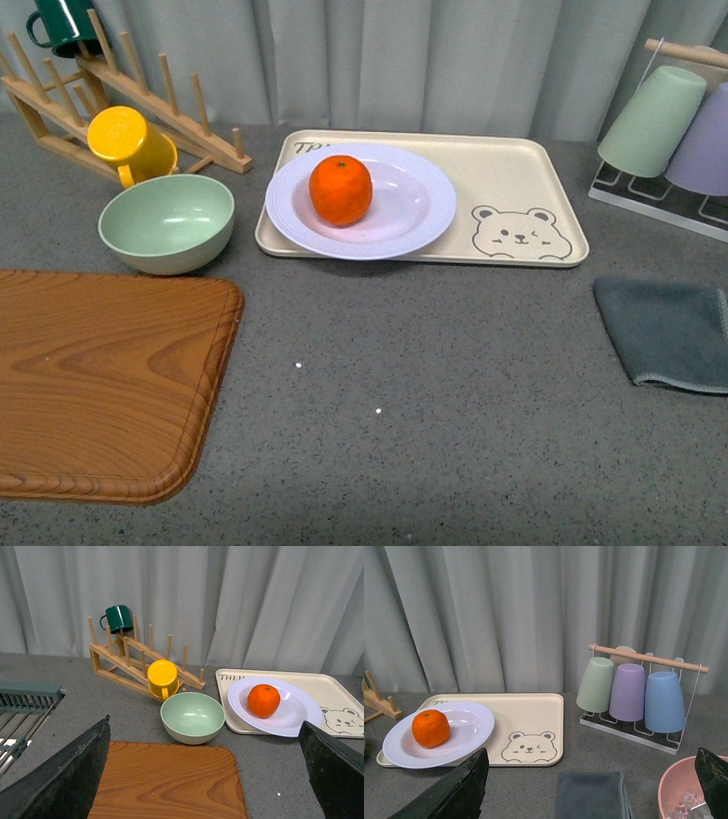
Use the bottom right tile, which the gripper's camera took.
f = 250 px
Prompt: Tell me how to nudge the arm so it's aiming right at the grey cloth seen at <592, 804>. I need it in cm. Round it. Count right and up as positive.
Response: [3, -29]

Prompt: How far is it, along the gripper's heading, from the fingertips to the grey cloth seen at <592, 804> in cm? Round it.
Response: 19

